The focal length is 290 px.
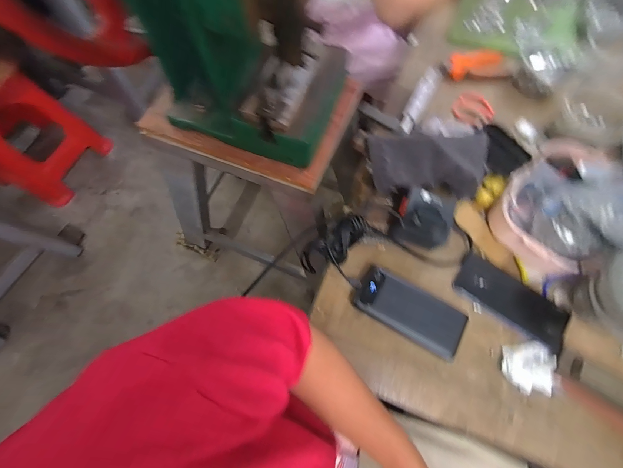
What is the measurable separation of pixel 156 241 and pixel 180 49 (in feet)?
3.466

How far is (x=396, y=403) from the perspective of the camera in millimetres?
398

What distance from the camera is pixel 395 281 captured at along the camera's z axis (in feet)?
1.424

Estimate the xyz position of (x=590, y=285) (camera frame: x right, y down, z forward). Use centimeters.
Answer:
(38.8, 7.2, 40.3)

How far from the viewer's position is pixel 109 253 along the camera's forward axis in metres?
1.312

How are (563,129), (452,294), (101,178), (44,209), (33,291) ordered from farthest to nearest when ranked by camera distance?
(101,178) → (44,209) → (33,291) → (563,129) → (452,294)

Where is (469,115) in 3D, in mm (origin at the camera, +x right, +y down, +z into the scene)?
(314, -235, 575)

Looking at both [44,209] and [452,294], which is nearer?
[452,294]

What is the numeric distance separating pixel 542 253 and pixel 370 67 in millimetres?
736

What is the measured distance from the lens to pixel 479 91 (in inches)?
24.55

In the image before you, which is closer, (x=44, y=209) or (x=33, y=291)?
(x=33, y=291)

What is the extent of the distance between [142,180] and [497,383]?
1580mm

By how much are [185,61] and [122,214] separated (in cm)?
114.7

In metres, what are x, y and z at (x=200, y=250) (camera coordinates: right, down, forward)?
(-0.485, 0.073, 1.263)

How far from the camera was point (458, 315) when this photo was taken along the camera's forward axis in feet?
1.353

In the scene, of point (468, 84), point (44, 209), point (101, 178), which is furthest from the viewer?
point (101, 178)

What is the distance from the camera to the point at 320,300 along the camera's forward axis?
0.451 metres

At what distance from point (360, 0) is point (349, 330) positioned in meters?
0.946

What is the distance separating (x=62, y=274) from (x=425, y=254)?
158.0 cm

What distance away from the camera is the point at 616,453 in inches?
15.20

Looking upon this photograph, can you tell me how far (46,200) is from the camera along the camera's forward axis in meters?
1.450

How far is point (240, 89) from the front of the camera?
0.541 metres

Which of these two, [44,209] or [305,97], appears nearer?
[305,97]
